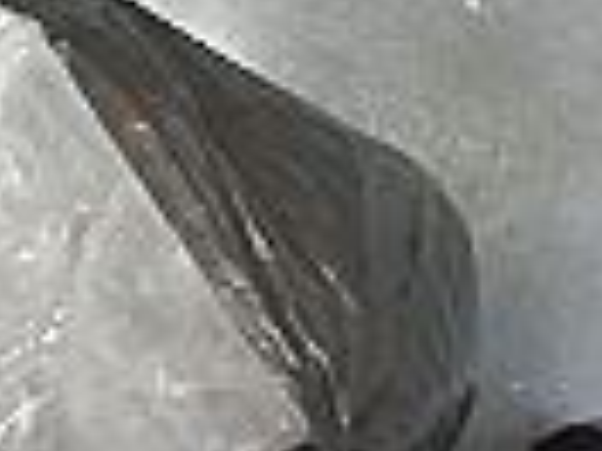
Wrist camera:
depth of the surface at (331, 85) (centimeters): 62.4
estimated depth of the surface at (324, 71) (centimeters): 62.2
distance camera to the surface at (256, 324) (centimeters): 11.1
the surface at (311, 447)/the surface at (270, 58) farther from lens: surface at (270, 58)
the surface at (571, 276) depth (from camera) (centimeters): 77.8
camera-to-surface at (482, 392) distance (centimeters): 68.7
